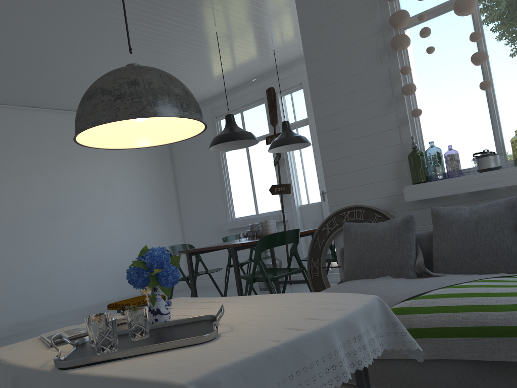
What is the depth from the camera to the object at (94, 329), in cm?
179.7
